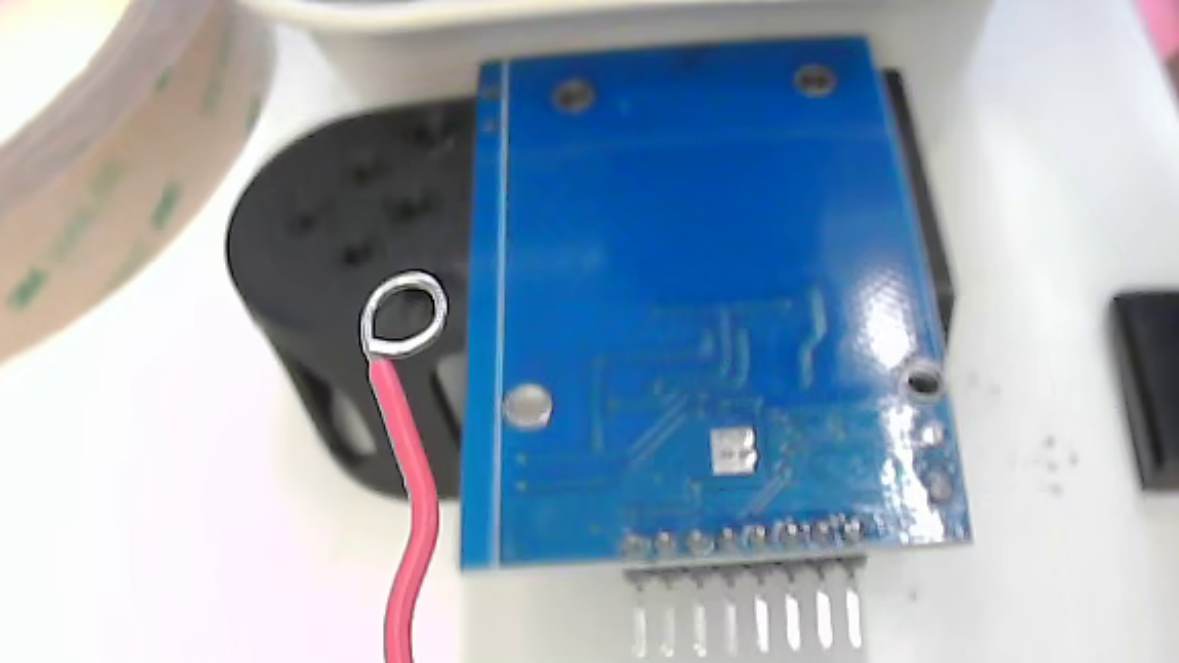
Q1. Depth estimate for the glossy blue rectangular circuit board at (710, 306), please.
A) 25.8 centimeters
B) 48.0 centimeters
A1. A) 25.8 centimeters

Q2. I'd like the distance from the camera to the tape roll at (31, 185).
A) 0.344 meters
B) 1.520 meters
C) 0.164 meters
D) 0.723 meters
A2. A) 0.344 meters

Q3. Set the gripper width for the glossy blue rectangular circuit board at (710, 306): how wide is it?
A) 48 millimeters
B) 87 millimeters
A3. B) 87 millimeters

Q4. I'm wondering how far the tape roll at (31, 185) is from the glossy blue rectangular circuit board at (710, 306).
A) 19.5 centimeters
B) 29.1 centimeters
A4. A) 19.5 centimeters

